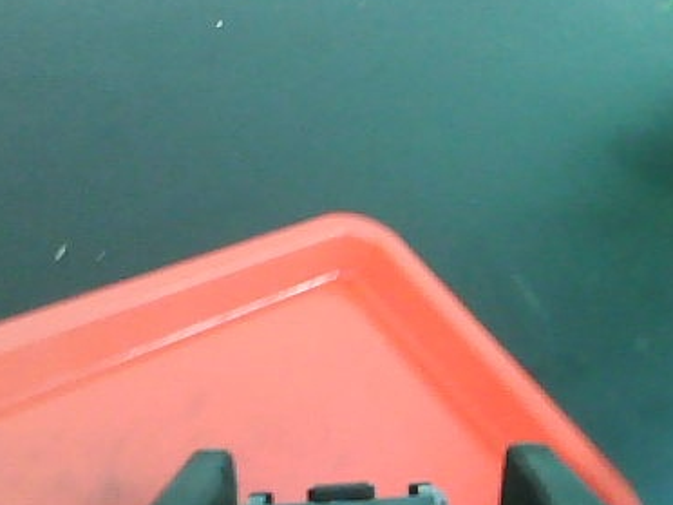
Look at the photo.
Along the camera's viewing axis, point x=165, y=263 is 20.2 inches out.
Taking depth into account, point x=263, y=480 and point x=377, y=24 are 18.3 inches apart.
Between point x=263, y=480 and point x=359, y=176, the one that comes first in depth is point x=263, y=480.
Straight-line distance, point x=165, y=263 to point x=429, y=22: 15.6 inches.
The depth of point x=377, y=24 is 30.4 inches.
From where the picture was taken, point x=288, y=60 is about 27.5 inches away.
